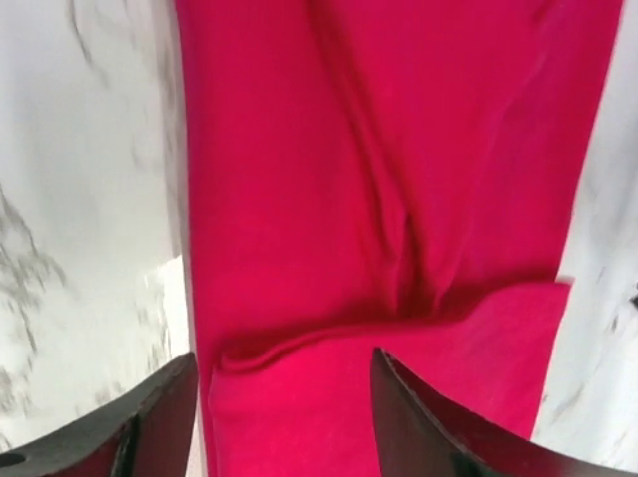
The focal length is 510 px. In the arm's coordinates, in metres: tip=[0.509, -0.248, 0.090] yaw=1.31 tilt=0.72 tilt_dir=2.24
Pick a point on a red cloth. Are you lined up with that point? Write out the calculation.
Red cloth: at (389, 140)
Going straight down, the gripper lands at: (208, 299)
Gap right in the picture: about 0.082 m
Gap up in the picture: about 0.060 m
Picture right, in the arm's axes = (cos(yaw), sin(yaw)) = (cos(1.31), sin(1.31)) = (0.258, 0.966)
Picture up, in the arm's axes = (-sin(yaw), cos(yaw)) = (-0.966, 0.258)
Move = gap right * picture right + gap up * picture up = 0.082 * (0.258, 0.966) + 0.060 * (-0.966, 0.258) = (-0.037, 0.095) m
Goal = tip + move = (0.509, -0.248) + (-0.037, 0.095) = (0.472, -0.153) m
Distance to move = sqrt((-0.037)^2 + 0.095^2) = 0.102 m
Lined up (within 0.02 m)? 0.102 >= 0.02, so no
